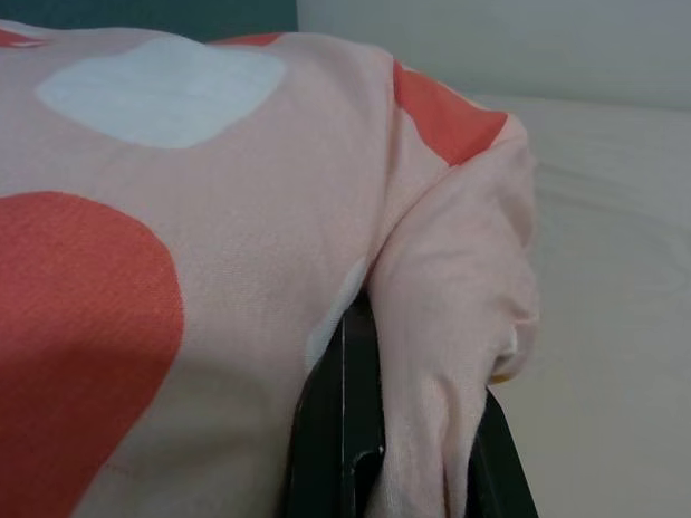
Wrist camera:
Query: Please report the distance between the lens and the surface at (607, 269). I need it in millimeters. Leave out the unit.
Result: 543
Query: Does the photo show a pillow? Write 1 for yes and 0 for no.
Result: 1
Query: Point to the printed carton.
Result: Not in the image
Query: Is the surface at (322, 256) nearer to the camera than the surface at (581, 99), or the other way round?
Result: surface at (322, 256)
